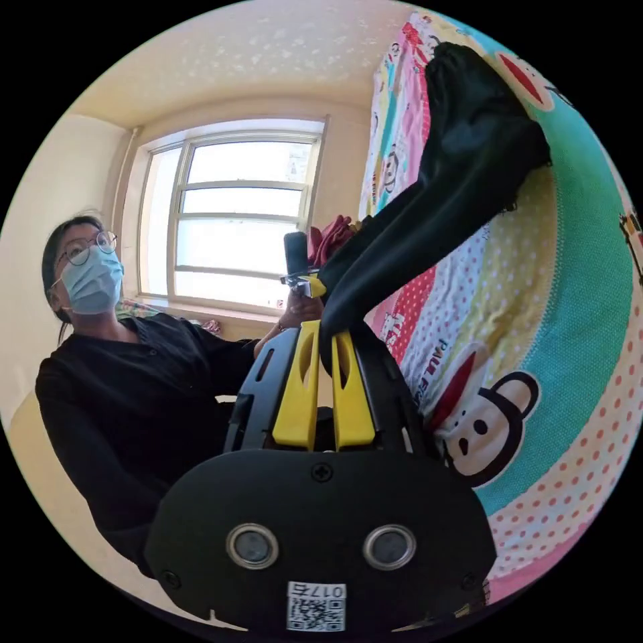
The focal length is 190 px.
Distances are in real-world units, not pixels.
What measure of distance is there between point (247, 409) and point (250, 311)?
186.4 centimetres

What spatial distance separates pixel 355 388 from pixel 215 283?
78.84 inches

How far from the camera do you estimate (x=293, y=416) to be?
0.067m

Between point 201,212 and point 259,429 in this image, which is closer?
point 259,429

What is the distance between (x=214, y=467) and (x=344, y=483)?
1.55 inches

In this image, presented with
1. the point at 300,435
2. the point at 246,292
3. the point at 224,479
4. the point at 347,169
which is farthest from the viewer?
the point at 246,292

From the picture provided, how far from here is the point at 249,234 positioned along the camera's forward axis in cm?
153.7

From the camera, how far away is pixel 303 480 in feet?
0.139

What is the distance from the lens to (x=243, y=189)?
4.404 feet

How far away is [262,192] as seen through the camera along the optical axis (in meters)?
1.377

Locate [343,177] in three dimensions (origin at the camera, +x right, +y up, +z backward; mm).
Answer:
(170, 1186, -1175)

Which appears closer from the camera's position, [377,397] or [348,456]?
[348,456]

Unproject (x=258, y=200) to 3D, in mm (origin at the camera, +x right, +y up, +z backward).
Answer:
(-569, 1169, -1406)

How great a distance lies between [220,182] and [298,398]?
2020mm

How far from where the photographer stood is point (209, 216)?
1383 millimetres

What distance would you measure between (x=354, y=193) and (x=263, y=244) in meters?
0.918

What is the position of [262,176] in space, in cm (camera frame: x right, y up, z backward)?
(-53.7, 138.3, -130.6)

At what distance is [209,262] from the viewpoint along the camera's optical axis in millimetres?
1589

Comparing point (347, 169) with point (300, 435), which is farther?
point (347, 169)

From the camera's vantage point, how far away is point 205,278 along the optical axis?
1647 mm

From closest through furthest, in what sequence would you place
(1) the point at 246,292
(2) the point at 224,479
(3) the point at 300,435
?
1. (2) the point at 224,479
2. (3) the point at 300,435
3. (1) the point at 246,292

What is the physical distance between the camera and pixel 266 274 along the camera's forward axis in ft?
5.509

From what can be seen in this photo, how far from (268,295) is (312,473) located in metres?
1.851
